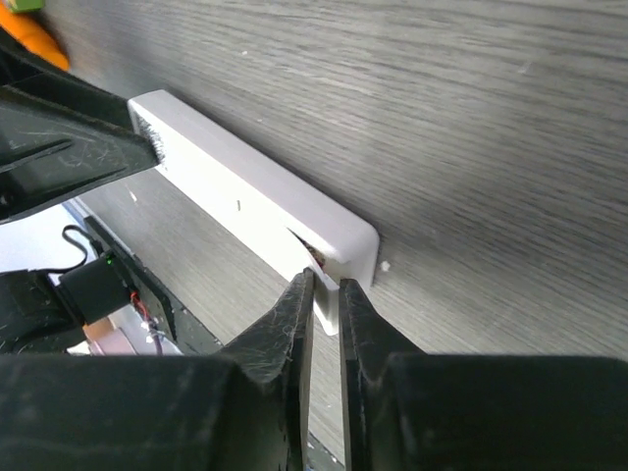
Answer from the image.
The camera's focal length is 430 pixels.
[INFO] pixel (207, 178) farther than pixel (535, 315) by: 71 mm.
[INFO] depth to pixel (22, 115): 189 mm.
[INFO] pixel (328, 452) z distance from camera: 291 mm.
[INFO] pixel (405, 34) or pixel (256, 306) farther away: Pixel (256, 306).
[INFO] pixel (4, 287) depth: 416 mm.
